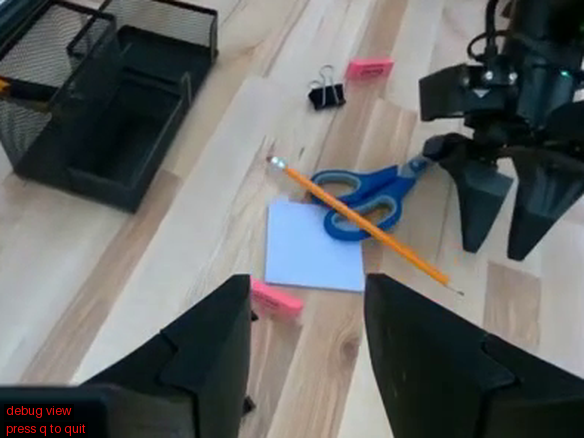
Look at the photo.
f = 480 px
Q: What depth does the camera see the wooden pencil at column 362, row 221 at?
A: 15.5 inches
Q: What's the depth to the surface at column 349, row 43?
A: 21.4 inches
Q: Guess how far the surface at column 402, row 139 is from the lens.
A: 18.8 inches
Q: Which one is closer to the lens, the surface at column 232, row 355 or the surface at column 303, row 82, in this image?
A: The surface at column 232, row 355
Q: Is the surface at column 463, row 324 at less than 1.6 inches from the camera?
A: No
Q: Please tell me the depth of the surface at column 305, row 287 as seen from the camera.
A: 14.6 inches
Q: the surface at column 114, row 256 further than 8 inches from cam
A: Yes
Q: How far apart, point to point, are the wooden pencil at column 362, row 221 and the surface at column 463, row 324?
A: 12.5 inches
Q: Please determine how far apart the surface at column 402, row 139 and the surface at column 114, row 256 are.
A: 11.5 inches
